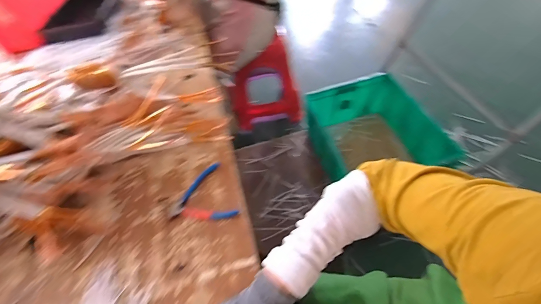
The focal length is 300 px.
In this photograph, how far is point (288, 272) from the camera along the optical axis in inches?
14.16

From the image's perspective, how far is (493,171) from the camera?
53.41 inches

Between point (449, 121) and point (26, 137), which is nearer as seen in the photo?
point (26, 137)

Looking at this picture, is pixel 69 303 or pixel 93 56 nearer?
pixel 69 303

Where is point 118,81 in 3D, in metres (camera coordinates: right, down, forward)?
(-0.388, -0.180, 0.754)

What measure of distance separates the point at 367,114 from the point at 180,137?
993 millimetres

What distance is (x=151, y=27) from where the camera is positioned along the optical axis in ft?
3.806

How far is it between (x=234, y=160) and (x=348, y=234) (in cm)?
33.0

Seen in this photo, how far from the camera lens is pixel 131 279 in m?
0.503

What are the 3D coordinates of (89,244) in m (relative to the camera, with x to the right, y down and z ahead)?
(-0.342, 0.175, 0.557)

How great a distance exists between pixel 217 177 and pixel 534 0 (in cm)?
170.6

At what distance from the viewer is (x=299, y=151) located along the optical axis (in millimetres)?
1394

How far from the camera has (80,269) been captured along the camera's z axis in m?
0.529

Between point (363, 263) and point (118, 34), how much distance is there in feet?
4.178

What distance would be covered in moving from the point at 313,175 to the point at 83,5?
1165 millimetres

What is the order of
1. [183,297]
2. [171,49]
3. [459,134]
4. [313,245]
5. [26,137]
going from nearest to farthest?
1. [313,245]
2. [183,297]
3. [26,137]
4. [171,49]
5. [459,134]

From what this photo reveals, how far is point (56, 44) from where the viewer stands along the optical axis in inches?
42.58

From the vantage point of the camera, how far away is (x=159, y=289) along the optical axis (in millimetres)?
487

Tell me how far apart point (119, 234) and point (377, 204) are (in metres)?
0.477

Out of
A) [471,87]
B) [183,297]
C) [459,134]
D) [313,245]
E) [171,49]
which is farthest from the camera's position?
[471,87]

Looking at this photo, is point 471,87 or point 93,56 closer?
point 93,56

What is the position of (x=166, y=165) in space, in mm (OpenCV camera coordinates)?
(-231, 31, 658)

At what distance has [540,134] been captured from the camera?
150.2cm
